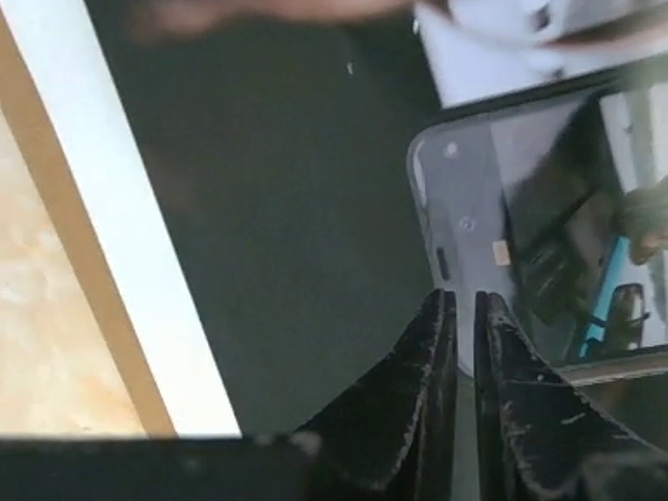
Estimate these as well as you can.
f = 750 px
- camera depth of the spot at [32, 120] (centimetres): 18.0
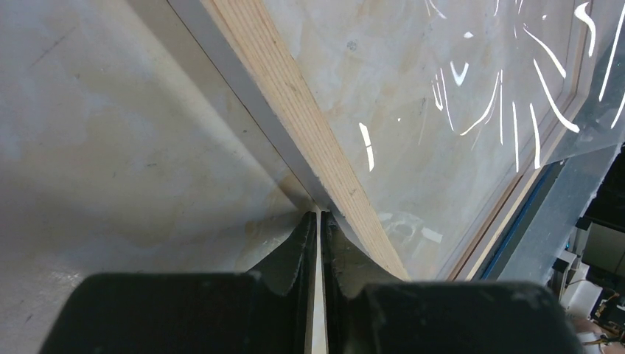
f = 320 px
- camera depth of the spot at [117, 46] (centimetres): 8.3
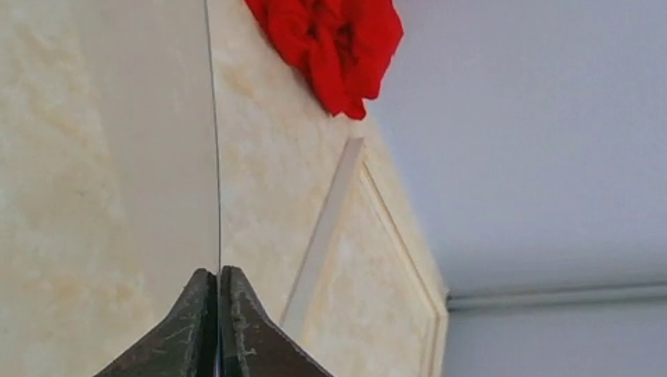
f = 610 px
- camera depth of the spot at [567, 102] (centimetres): 81.2
